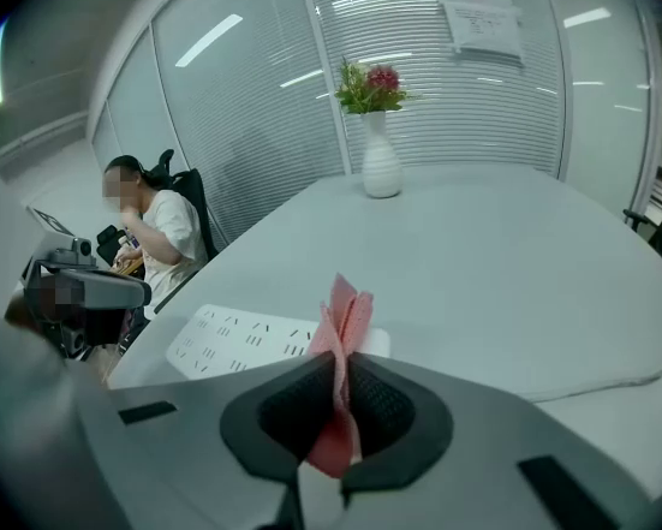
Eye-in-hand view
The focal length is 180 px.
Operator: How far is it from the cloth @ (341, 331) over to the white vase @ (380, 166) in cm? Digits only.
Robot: 41
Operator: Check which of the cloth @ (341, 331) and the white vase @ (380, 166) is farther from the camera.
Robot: white vase
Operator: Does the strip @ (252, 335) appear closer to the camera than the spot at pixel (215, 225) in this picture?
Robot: yes
